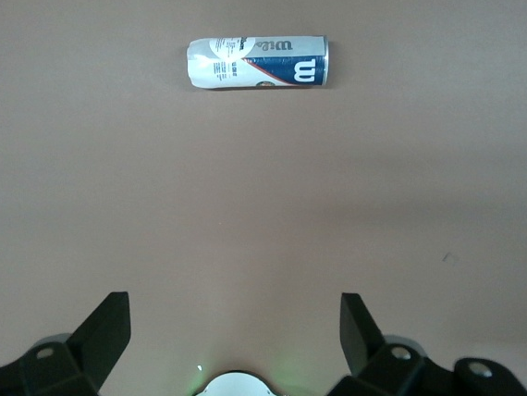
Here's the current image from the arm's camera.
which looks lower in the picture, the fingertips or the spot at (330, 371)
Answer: the spot at (330, 371)
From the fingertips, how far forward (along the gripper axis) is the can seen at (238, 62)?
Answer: 38.4 cm
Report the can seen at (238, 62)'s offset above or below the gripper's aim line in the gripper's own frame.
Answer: 20.0 cm up
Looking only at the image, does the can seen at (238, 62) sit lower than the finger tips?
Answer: no
